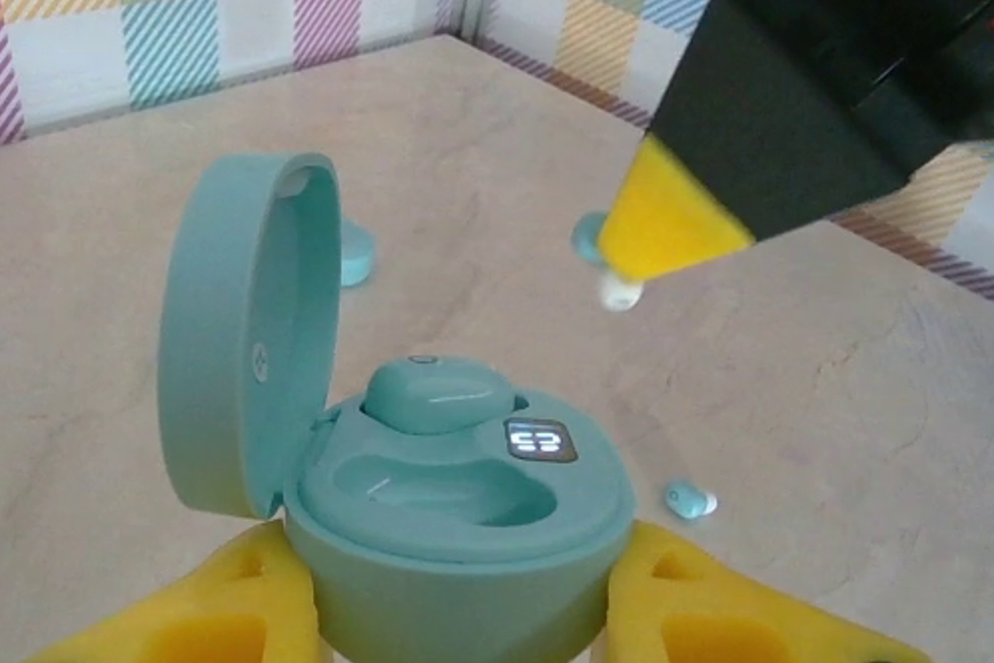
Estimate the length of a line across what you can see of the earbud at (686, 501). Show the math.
True size ≈ 2.4 cm
Endpoints: (666, 492), (711, 513)
Apparent size = √((711 − 666)² + (513 − 492)²) = 50 px
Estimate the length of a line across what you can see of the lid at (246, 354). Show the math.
True size ≈ 3.5 cm
Endpoints: (234, 514), (262, 154)
Apparent size = √((262 − 234)² + (514 − 154)²) = 361 px
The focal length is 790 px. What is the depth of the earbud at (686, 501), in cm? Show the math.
Depth = focal length × true size / apparent size = 790 × 2.4 / 50 = 37.9 cm
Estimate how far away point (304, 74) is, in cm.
74.0
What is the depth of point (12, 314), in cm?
43.1
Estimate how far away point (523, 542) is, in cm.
7.2
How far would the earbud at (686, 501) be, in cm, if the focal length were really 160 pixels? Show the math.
Depth = focal length × true size / apparent size = 160 × 2.4 / 50 = 7.7 cm
